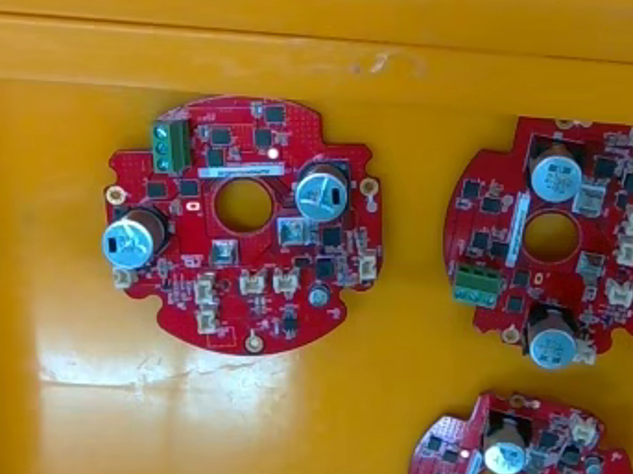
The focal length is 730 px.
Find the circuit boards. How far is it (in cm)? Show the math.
Position in the image: (244, 222)
Edge pixels: (107, 226), (379, 226)
Size in pixels = 379 - 107 = 272 px
True size: about 8.7 cm
Distance from the camera = focal length * true size / size in pixels = 730 * 8.7 / 272 = 23.3 cm
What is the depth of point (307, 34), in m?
0.166
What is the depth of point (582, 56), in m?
0.171
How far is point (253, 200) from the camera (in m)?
0.247
